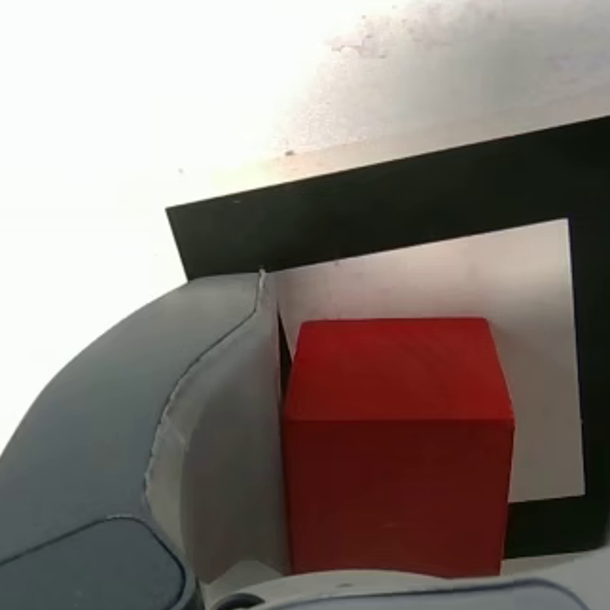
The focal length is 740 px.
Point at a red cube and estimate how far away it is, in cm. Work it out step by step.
Pixel: (398, 419)
Edges: (285, 448), (512, 448)
Size in the image = 512 - 285 = 227 px
Physical size: about 3.9 cm
Depth = focal length * physical size / size in the image = 740 * 3.9 / 227 = 12.7 cm
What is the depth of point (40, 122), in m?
0.15
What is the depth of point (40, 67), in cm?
14.5
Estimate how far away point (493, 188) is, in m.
0.14
